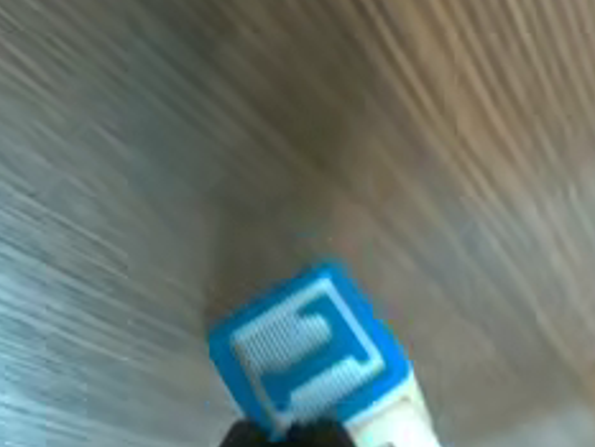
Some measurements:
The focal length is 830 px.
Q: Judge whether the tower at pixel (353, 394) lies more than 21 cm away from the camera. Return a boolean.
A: false
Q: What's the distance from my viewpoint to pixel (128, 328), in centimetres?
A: 14.9 cm
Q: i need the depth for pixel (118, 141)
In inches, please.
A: 4.7 in
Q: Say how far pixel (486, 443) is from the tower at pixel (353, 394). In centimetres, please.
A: 15.1 cm
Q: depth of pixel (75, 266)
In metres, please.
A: 0.132 m
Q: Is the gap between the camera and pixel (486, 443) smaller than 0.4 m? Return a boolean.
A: true
